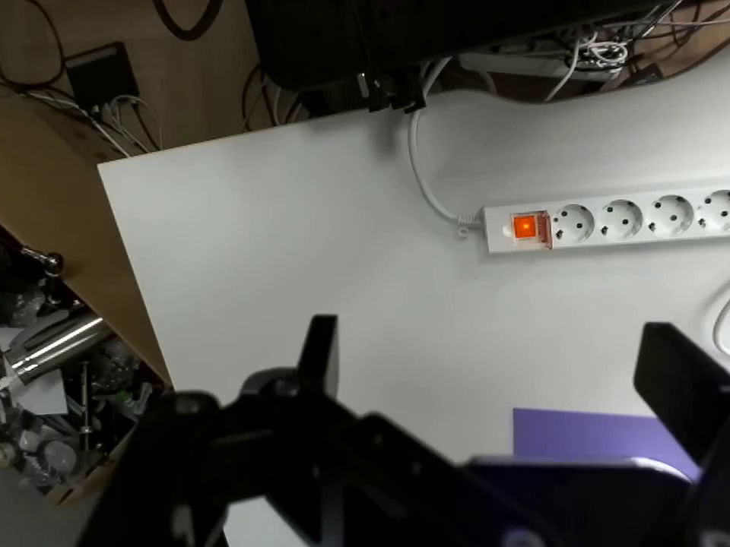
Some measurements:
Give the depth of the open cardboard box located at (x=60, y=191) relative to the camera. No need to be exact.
147 centimeters
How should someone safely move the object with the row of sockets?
Switch it off and unplug it first, then lift it by its body rather than pulling on the cord.
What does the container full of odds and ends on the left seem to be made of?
It seems to be made of brown cardboard.
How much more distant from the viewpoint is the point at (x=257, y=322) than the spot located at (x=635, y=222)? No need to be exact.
20 centimeters
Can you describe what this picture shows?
A view past dark gripper parts shows a white tabletop with a power strip and a purple item on it, with cables behind and a box of assorted parts to the left.
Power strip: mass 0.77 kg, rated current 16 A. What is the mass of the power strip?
0.77 kg
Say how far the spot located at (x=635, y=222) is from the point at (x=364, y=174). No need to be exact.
28 centimeters
